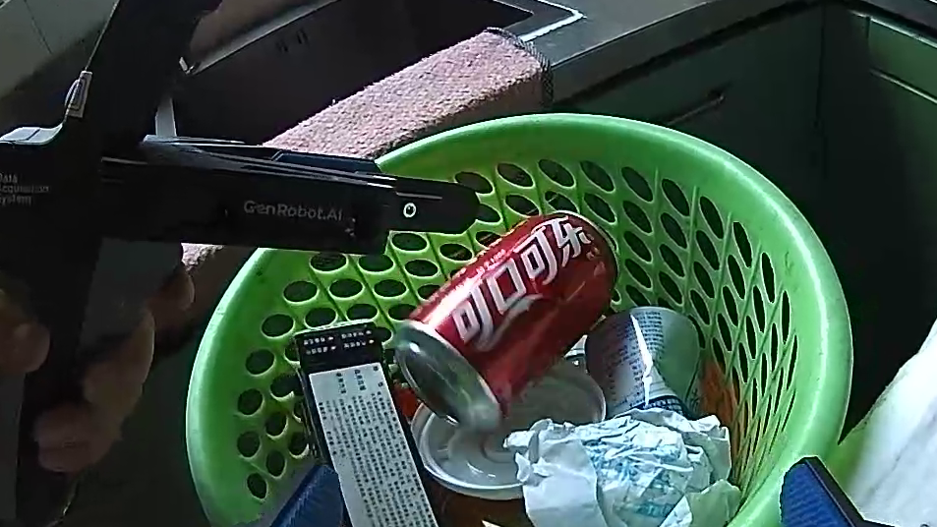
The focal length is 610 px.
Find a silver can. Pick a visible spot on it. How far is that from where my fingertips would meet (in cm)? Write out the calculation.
Where the fingertips would meet: at (561, 468), depth ≈ 12.9 cm
Silver can: at (643, 356), depth ≈ 28.8 cm
Forward = object depth − fingertip depth = 28.8 − 12.9 = 15.9 cm
Right of the fingertips ≈ 4.1 cm
Down from the fingertips ≈ -1.0 cm
Distance = √(forward² + right² + down²) = √(15.9² + 4.1² + (-1.0)²) = 16.5 cm
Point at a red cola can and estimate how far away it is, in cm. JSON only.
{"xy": [510, 302], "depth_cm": 26.2}
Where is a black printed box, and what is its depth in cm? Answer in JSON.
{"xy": [378, 459], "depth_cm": 25.1}
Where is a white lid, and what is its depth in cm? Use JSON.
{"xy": [461, 449], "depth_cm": 26.6}
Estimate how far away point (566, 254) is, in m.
0.282
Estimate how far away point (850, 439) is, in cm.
18.2
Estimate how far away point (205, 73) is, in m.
0.613
